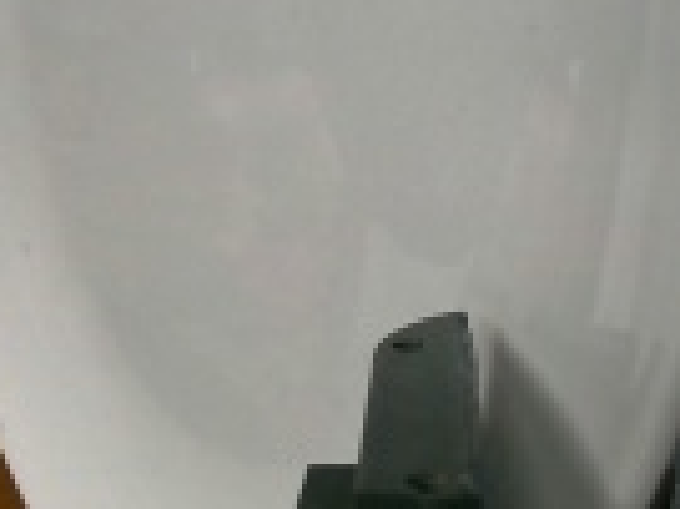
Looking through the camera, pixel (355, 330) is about 15 cm away.
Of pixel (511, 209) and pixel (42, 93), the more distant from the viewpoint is pixel (42, 93).
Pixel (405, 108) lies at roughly 13 cm from the camera.
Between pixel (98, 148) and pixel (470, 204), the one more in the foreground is pixel (470, 204).
